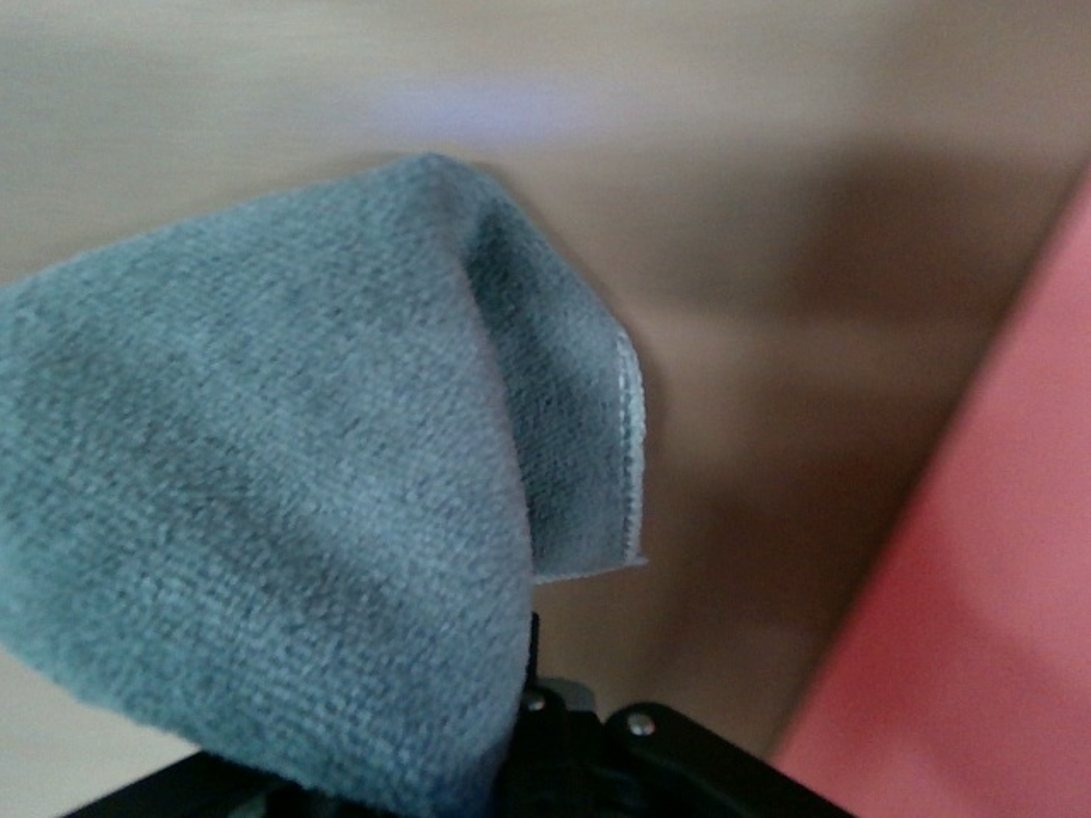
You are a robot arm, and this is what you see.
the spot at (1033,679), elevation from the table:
5.7 cm
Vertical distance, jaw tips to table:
2.8 cm
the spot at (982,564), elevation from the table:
3.1 cm
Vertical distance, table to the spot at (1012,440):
1.9 cm
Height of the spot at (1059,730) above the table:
6.6 cm
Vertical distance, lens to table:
14.7 cm
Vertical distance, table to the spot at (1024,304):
0.0 cm
